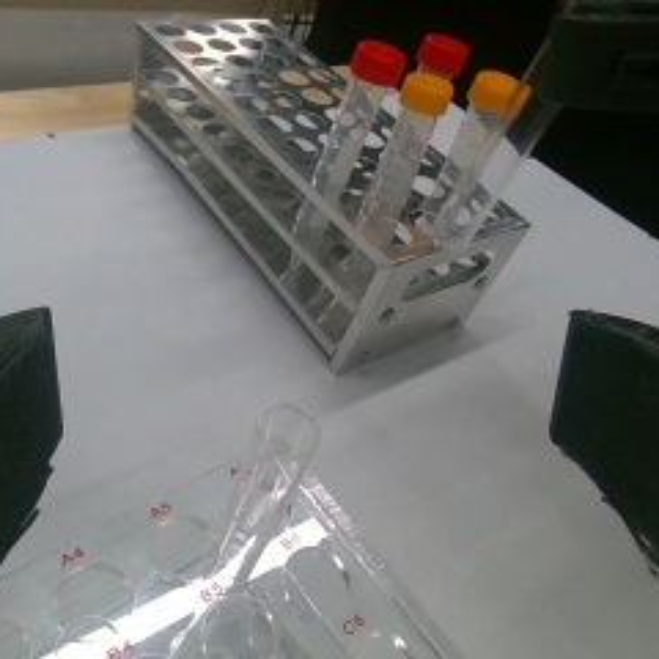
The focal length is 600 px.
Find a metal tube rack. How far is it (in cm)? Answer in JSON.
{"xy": [237, 97], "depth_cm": 32.5}
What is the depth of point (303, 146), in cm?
30.1
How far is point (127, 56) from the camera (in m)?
2.23
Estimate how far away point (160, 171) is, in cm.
39.0
